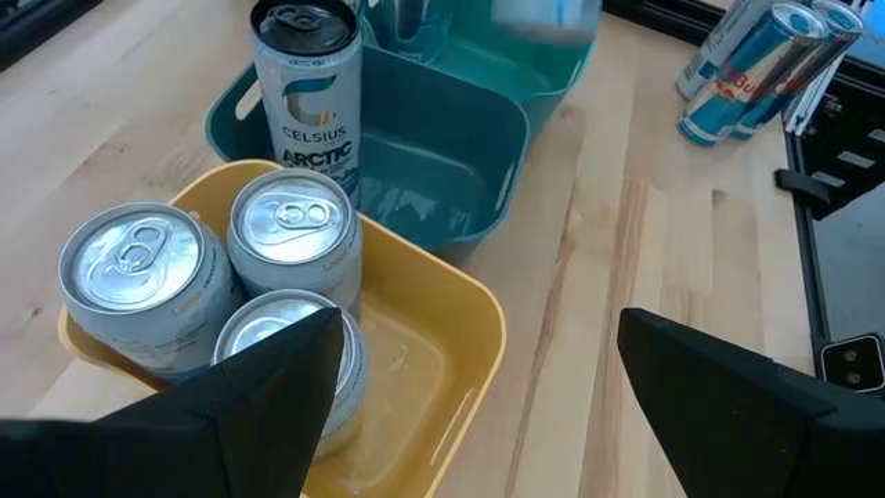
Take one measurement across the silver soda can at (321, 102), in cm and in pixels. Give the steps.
True size: about 5.4 cm
Edges: (263, 102), (360, 102)
Size in pixels = 360 - 263 = 97 px
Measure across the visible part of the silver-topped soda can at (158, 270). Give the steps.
True size: about 6.2 cm
Edges: (111, 345), (191, 218)
Size in pixels = sqrt((191 - 111)^2 + (345 - 218)^2) = 150 px
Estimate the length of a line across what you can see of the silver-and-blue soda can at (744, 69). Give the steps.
True size: about 4.9 cm
Edges: (729, 57), (769, 91)
Size in pixels = sqrt((769 - 729)^2 + (91 - 57)^2) = 52 px
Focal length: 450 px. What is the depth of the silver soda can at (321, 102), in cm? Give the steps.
Depth = focal length * true size / size in pixels = 450 * 5.4 / 97 = 25.1 cm
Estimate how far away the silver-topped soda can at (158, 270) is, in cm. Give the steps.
Depth = focal length * true size / size in pixels = 450 * 6.2 / 150 = 18.6 cm
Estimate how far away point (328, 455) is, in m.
0.27
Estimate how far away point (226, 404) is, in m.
0.06
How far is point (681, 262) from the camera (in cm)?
39.8
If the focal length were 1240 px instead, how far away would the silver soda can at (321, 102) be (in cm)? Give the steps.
Depth = focal length * true size / size in pixels = 1240 * 5.4 / 97 = 69.0 cm
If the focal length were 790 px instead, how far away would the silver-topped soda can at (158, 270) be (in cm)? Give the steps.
Depth = focal length * true size / size in pixels = 790 * 6.2 / 150 = 32.7 cm
